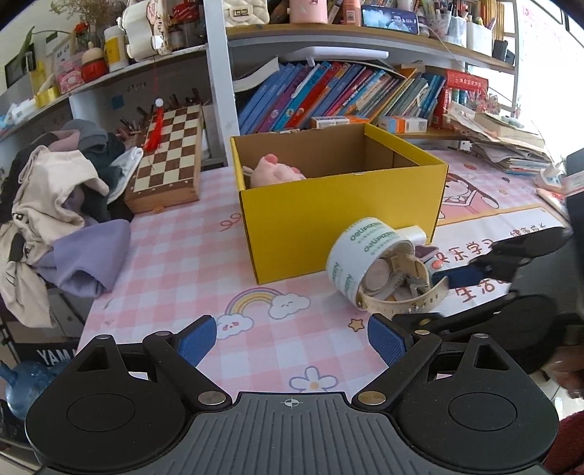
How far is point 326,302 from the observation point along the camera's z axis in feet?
0.937

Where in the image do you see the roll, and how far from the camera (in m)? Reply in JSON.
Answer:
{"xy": [365, 245], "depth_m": 0.233}

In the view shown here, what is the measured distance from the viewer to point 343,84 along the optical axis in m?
0.621

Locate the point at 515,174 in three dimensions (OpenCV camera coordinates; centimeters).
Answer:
(62.9, -21.9, 55.7)

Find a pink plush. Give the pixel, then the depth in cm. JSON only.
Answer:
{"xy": [274, 172], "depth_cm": 38.8}

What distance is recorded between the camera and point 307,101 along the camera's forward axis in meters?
0.636

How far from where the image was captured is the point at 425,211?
0.304 meters

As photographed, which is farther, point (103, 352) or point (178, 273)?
point (178, 273)

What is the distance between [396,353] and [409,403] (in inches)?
1.98

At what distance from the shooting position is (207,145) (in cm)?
65.3

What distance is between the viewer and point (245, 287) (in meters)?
0.311

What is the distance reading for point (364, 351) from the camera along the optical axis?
0.775 ft

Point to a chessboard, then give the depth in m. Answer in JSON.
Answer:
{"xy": [168, 157], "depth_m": 0.484}

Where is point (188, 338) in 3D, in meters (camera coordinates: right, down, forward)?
(-0.044, 0.036, 0.105)

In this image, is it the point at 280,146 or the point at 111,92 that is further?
the point at 111,92

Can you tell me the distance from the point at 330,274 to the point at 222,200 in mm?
299

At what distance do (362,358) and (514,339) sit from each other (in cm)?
15.3

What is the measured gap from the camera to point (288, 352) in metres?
0.243

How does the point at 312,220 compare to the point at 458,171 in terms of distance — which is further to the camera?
the point at 458,171

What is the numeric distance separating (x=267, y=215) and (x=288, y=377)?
0.151 metres
